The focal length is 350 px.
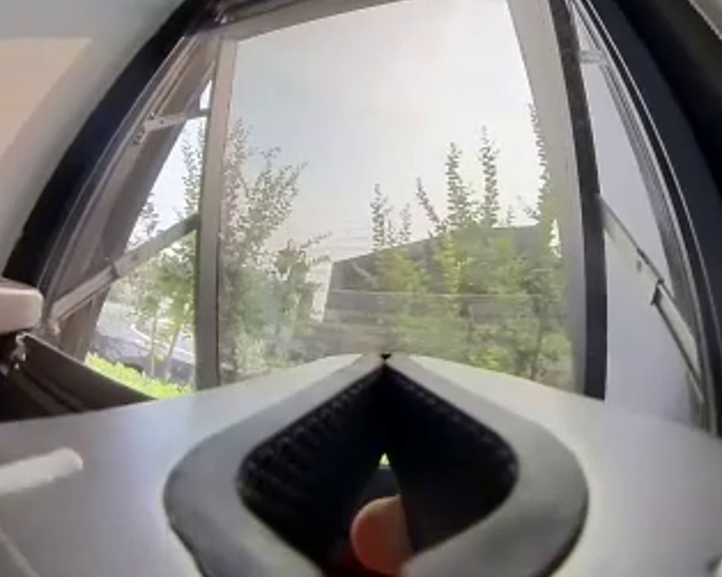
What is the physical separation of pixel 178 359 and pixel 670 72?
0.824 metres

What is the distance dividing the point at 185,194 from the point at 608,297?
725 mm

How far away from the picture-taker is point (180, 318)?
0.655 meters

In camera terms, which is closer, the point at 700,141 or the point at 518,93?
the point at 700,141

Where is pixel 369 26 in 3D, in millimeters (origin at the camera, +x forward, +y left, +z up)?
(522, -9, 479)

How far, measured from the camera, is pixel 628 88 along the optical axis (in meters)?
0.212

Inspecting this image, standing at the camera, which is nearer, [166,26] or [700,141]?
[700,141]

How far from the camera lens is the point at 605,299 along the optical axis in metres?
0.411

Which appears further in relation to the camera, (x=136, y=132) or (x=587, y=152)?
(x=136, y=132)

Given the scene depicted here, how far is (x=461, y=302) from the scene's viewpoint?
538 millimetres

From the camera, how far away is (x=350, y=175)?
570mm

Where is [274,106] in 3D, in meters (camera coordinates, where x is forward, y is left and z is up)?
(0.602, 0.174, 0.342)

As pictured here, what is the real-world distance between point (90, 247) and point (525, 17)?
31.31 inches

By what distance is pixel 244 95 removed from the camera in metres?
0.620

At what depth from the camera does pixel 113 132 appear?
0.434m

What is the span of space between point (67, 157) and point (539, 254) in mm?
711

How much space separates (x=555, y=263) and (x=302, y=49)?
23.76 inches

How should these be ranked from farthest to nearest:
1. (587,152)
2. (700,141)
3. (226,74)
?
(226,74)
(587,152)
(700,141)

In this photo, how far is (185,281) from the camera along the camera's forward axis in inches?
25.65

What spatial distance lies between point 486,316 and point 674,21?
1.458 ft

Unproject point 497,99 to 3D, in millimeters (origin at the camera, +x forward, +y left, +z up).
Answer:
(474, -222, 293)

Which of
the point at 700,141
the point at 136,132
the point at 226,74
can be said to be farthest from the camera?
the point at 226,74

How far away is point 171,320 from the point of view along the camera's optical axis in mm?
634
